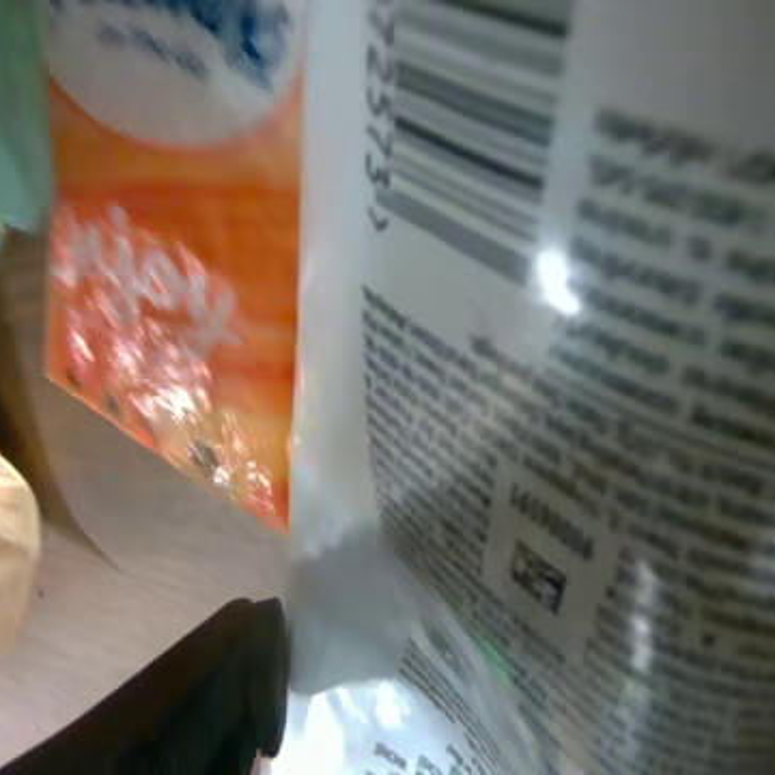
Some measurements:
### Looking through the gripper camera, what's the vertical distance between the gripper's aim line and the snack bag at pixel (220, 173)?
Approximately 60 mm up.

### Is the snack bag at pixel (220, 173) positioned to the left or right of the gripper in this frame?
It's left for the snack bag at pixel (220, 173).

